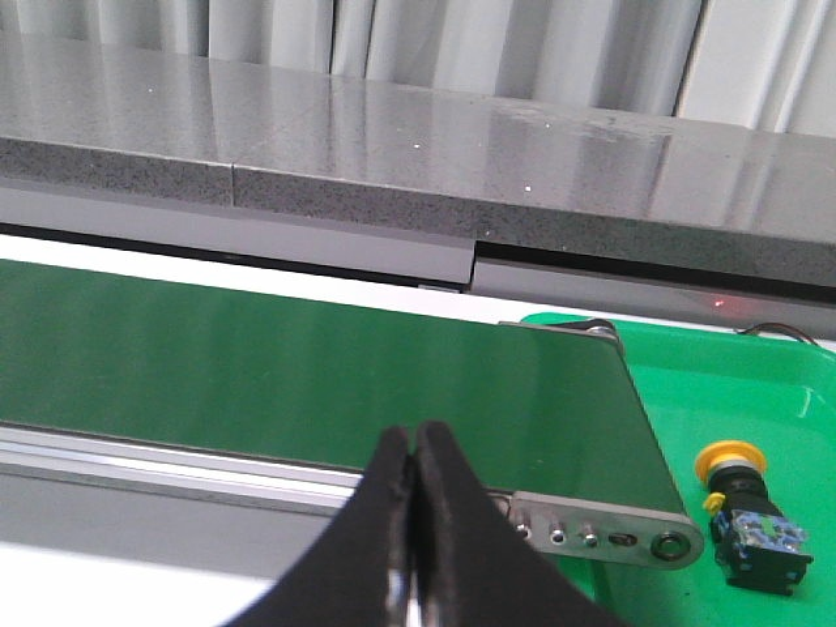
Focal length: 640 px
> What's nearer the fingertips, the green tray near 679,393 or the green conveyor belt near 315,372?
The green conveyor belt
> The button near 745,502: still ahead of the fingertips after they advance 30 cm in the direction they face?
No
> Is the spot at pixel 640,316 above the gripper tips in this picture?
Yes
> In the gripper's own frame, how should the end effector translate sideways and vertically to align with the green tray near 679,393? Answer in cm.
Right by 19.5 cm, then down by 16.7 cm
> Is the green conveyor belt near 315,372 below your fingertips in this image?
No
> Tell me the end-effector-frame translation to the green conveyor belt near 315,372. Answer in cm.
Left by 5.6 cm, then down by 8.5 cm, then forward by 20.7 cm
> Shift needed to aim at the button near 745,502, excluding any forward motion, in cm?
Right by 16.9 cm, then down by 14.9 cm
